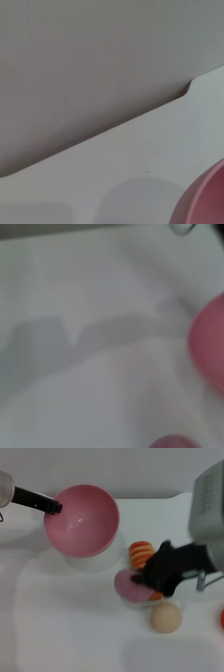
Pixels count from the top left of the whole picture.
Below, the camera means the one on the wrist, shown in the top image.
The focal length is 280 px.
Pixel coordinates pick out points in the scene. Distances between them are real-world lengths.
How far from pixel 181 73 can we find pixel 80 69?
0.218 metres

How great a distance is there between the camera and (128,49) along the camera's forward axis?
347 millimetres

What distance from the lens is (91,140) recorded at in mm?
393

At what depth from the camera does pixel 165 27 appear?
363 millimetres

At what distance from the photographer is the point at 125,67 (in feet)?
1.217

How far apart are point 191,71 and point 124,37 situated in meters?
0.206

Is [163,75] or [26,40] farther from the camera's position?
[163,75]

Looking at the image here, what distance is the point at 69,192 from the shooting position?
0.330 meters

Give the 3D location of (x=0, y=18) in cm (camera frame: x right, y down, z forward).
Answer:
(-8.7, -7.3, 22.1)

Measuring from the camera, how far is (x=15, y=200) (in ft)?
1.030

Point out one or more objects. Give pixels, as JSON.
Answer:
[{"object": "bowl", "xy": [218, 195]}]

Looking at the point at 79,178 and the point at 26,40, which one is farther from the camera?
the point at 79,178

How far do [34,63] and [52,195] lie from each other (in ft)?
0.502

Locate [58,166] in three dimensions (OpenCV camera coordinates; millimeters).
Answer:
(-68, 69, 355)

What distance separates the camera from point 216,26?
0.441 m

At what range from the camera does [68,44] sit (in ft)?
0.926

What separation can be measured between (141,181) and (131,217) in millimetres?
49
